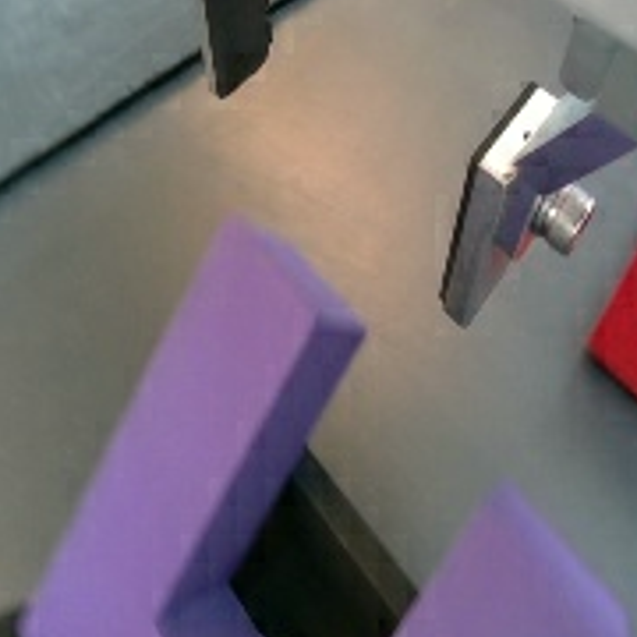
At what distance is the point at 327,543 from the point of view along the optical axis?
0.146m

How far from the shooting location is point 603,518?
0.195m

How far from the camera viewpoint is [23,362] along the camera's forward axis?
8.35 inches

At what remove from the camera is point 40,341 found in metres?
0.217

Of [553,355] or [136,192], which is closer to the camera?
[553,355]

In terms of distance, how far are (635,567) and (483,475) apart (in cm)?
5.3

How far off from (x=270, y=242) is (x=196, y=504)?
1.83 inches

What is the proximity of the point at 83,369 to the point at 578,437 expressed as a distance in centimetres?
18.9

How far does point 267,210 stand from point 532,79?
166 millimetres

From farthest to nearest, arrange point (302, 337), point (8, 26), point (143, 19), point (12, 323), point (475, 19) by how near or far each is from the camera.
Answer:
point (475, 19) > point (143, 19) > point (8, 26) > point (12, 323) > point (302, 337)

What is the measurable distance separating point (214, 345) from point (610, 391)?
168 millimetres

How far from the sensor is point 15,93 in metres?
0.247

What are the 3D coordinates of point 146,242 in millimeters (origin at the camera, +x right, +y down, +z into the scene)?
(-76, -25, 241)

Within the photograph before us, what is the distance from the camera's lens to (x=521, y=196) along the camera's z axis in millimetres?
112

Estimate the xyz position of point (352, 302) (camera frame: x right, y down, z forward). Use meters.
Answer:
(0.014, -0.005, 0.232)

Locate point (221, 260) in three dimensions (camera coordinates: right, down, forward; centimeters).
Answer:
(-2.2, -1.0, 12.4)

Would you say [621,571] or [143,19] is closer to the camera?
[621,571]

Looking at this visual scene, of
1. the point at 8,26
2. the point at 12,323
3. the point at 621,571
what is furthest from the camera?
the point at 8,26

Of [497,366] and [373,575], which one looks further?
[497,366]

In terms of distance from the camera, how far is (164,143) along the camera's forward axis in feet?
0.885

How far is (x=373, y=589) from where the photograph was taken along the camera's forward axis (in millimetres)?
136

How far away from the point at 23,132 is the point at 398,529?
210 millimetres

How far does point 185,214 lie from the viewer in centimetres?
25.0
